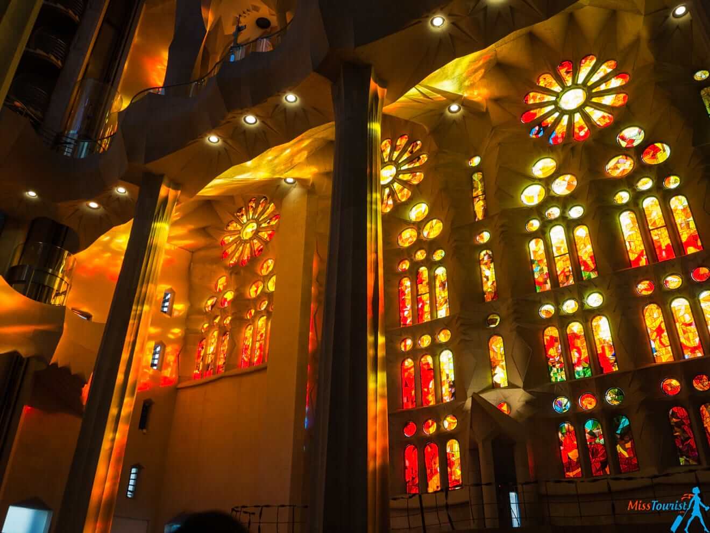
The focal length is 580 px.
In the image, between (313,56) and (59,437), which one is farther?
(59,437)

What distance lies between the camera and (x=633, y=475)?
1030 cm

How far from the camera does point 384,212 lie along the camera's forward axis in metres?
16.3

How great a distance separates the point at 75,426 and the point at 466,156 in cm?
1256

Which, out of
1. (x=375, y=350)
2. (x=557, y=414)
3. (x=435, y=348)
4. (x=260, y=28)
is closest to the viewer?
(x=375, y=350)

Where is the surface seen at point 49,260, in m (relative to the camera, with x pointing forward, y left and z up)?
(14.44, 7.60, 0.14)

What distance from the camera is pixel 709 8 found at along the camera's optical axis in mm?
8562

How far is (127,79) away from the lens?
19.5 metres

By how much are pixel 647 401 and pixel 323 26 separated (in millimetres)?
8735

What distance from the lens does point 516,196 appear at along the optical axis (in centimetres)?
1402

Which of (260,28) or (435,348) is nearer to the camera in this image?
(435,348)

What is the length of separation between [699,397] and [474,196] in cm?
690

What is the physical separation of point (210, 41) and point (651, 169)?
39.4 feet

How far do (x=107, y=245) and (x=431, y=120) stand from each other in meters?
10.1

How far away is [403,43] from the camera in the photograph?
9375 millimetres

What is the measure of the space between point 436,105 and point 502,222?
3.42 m

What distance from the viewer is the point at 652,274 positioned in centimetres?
1146

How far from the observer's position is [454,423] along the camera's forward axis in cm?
1254

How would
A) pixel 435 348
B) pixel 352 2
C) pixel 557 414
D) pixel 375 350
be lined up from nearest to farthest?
1. pixel 375 350
2. pixel 352 2
3. pixel 557 414
4. pixel 435 348

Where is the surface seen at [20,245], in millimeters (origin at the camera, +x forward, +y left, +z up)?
(14438, 8335, 529)

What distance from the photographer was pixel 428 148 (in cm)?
1575

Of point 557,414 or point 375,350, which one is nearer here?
point 375,350

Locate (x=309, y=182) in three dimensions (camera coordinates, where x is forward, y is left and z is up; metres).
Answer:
(16.52, 1.29, 2.38)
